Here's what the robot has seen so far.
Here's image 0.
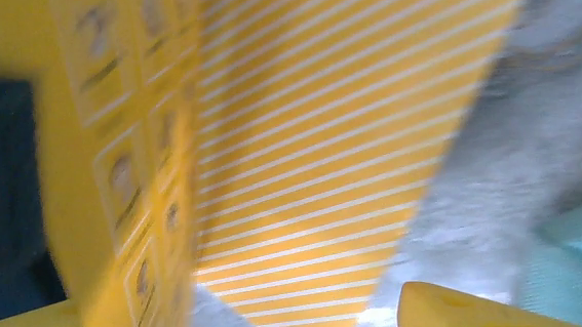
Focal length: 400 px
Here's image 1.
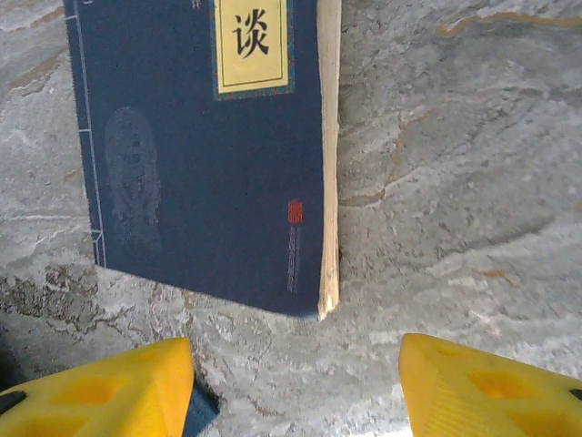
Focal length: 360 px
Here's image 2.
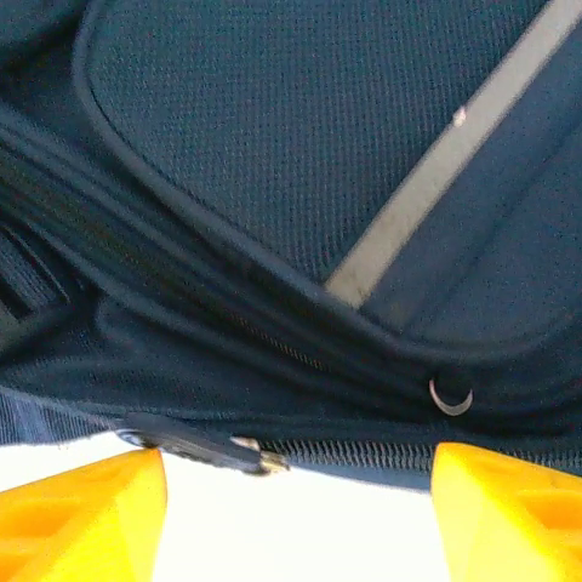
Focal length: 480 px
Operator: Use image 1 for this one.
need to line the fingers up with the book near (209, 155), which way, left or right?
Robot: left
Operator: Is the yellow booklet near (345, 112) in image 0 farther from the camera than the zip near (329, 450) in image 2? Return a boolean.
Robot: true
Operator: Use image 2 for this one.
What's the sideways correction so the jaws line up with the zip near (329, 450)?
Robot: 0.8 centimeters to the right
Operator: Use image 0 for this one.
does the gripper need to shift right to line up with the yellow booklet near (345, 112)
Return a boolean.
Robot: true
